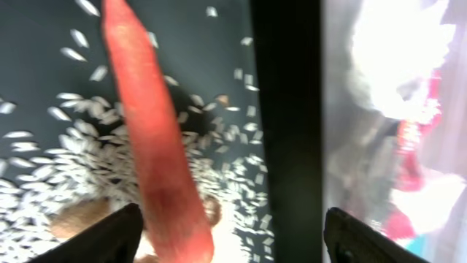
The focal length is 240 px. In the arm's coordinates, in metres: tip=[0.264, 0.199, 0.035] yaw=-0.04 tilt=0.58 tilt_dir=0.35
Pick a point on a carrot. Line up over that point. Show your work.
Carrot: pixel (176, 219)
Spot straight below the gripper: (191, 177)
Error right in the image ≈ -0.017 m
Error up in the image ≈ -0.008 m
Image right, in the arm's axes = (cos(yaw), sin(yaw)) = (cos(-0.04), sin(-0.04)) = (0.999, -0.040)
Image up, in the arm's axes = (-sin(yaw), cos(yaw)) = (0.040, 0.999)
Move = error right × image right + error up × image up = -0.017 × (0.999, -0.040) + (-0.008) × (0.040, 0.999) = (-0.017, -0.007) m
Goal = tip + move = (0.264, 0.199) + (-0.017, -0.007) = (0.247, 0.192) m
Distance to move = √((-0.017)² + (-0.007)²) = 0.018 m
Already lined up (within 0.02 m)? 0.018 < 0.02, so yes
